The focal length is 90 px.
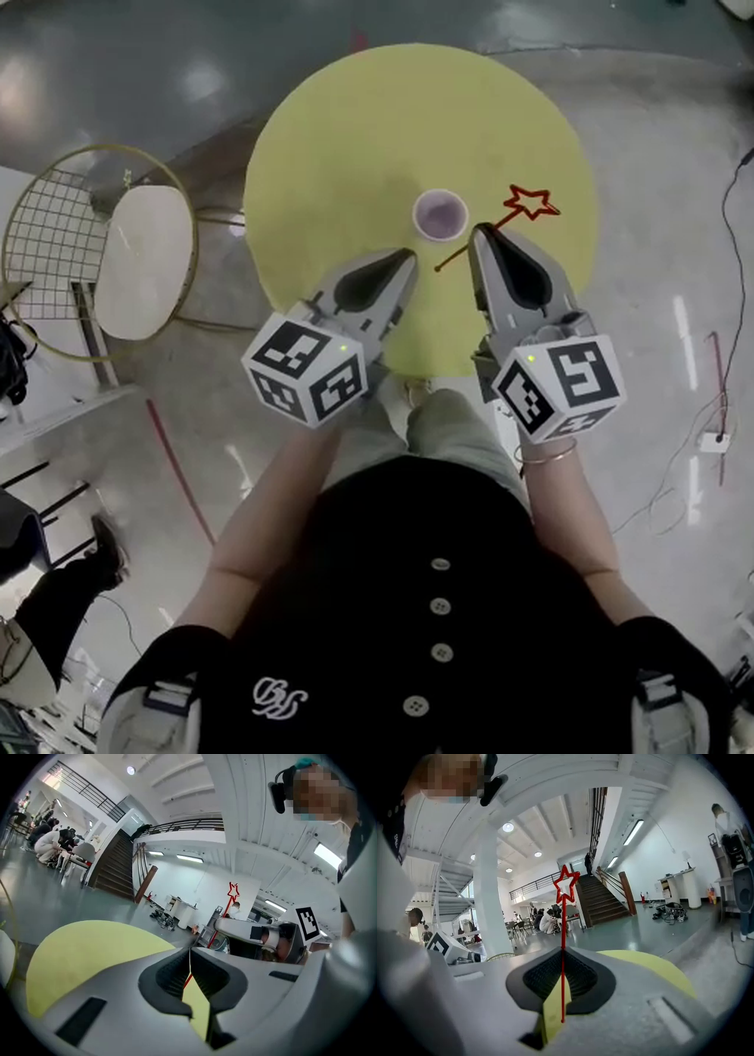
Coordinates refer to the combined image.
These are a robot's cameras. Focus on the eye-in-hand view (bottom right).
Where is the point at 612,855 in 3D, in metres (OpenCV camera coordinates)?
(2.265, -2.271, 3.633)

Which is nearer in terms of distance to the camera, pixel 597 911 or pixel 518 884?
pixel 597 911

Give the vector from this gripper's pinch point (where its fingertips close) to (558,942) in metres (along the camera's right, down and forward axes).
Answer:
(-0.128, 0.858, 1.850)

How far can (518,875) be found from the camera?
7192 millimetres

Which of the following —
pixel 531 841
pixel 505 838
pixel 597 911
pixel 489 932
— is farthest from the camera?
pixel 531 841

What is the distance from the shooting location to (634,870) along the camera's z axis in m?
3.03

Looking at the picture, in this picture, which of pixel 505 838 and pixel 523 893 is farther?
pixel 523 893

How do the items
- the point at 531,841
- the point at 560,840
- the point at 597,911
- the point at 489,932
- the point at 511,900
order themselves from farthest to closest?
the point at 511,900
the point at 560,840
the point at 531,841
the point at 597,911
the point at 489,932

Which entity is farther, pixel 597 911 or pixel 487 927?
pixel 597 911

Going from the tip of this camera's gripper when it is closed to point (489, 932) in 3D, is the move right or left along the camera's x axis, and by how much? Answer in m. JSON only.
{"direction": "left", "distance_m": 0.754}

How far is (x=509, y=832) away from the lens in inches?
158.21

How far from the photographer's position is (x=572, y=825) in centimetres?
495.1

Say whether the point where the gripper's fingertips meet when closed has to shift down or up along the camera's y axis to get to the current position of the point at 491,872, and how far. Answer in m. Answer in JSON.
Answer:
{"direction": "up", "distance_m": 0.443}

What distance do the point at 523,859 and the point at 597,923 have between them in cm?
776.4

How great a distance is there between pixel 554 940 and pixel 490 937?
1.67 metres

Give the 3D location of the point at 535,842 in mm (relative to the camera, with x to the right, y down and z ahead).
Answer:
(-2202, -4521, 5764)

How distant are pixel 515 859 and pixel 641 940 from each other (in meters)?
8.65

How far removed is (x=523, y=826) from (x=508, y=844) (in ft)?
5.17

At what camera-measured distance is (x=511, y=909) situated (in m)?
6.93

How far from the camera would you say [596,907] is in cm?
300.1

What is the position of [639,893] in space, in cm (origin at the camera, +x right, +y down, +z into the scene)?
(321.2, -41.0, 315.3)

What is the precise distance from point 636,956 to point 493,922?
1.19m

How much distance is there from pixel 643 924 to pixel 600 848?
2.93 m

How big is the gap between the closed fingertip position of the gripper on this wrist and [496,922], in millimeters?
1053

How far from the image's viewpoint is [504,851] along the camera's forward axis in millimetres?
5121

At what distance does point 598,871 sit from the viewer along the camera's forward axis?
4.18 metres

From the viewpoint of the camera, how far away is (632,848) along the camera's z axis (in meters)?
2.60
